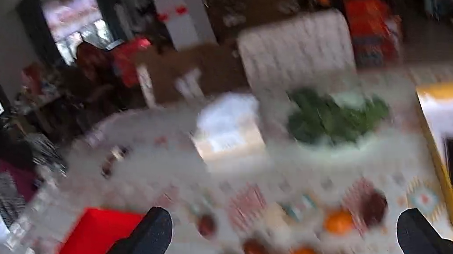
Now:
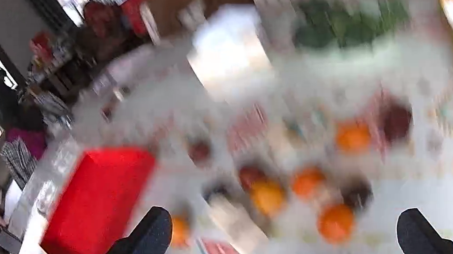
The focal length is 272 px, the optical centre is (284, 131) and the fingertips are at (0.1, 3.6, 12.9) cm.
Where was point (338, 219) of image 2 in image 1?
out of view
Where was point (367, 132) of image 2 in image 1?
[350, 217]
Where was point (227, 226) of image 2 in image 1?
out of view
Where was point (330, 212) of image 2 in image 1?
out of view
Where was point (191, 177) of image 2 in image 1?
[198, 246]
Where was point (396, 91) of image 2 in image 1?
[375, 181]
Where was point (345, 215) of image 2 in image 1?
out of view
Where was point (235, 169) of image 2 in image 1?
[239, 243]
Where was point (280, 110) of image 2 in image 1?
[276, 194]
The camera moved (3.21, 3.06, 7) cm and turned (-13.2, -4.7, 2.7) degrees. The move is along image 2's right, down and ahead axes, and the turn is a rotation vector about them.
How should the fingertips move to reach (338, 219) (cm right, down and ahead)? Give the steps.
Match in image 1: out of view, so can't triangulate
Depth by eye ~ 21.4 cm
Right of the camera ~ 4.5 cm
Down from the camera ~ 7.3 cm
Offset = (right, down, depth) - fingertips = (4.5, 7.3, 21.4) - (0.1, 3.6, 12.9) = (4.4, 3.7, 8.5) cm
Would closing now pinch that exact spot? no
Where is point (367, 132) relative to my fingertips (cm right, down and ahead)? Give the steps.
Match in image 1: (350, 217)
Lens distortion: too large to triangulate
Depth by eye ~ 26.4 cm
Right of the camera ~ 8.4 cm
Down from the camera ~ 0.2 cm
Offset = (right, down, depth) - fingertips = (8.4, 0.2, 26.4) - (0.1, 3.6, 12.9) = (8.3, -3.4, 13.5) cm
Would closing now pinch that exact spot? no
